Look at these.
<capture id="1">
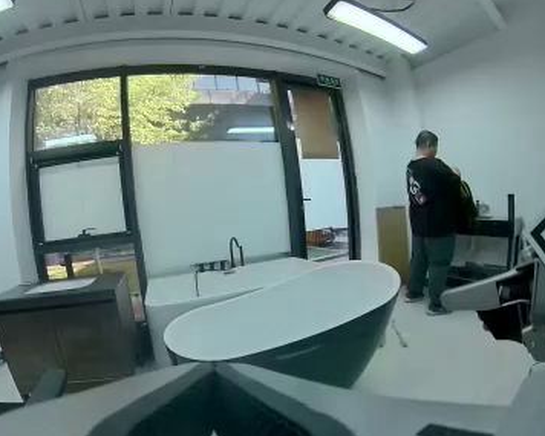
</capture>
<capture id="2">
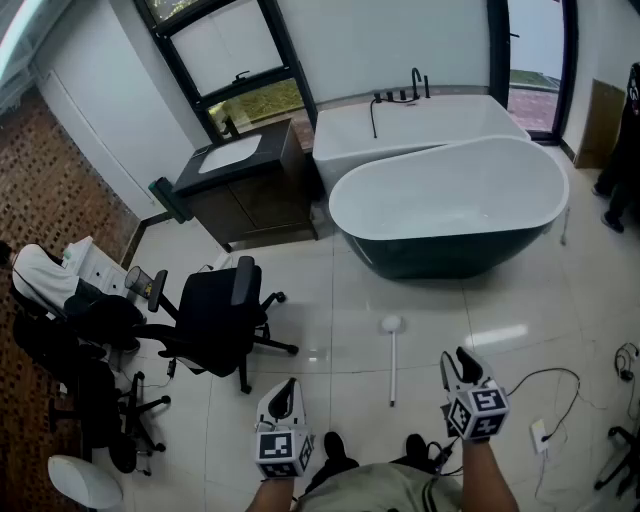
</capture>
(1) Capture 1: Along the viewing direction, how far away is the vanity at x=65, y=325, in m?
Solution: 0.90 metres.
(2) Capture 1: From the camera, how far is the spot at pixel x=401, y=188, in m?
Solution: 3.66 metres.
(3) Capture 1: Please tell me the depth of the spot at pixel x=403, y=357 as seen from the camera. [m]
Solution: 1.67 metres.
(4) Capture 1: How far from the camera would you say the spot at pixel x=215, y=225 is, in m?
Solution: 2.56 metres.
